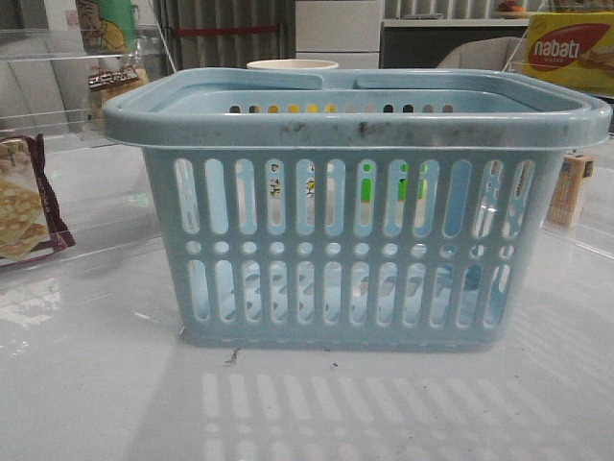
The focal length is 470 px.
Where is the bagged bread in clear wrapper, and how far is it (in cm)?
(106, 83), 54.5 cm
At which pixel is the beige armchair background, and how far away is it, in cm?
(500, 54), 163.0 cm
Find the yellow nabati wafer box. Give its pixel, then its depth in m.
(575, 50), 0.587 m
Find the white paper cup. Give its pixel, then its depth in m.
(269, 63), 0.668 m
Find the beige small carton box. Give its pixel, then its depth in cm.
(579, 166), 52.2 cm
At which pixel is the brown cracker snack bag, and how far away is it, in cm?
(32, 222), 47.1 cm
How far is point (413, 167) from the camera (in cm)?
28.8
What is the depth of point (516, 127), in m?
0.257
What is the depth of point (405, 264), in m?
0.320
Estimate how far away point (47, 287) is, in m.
0.442
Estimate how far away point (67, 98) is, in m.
1.613
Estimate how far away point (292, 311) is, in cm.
34.4
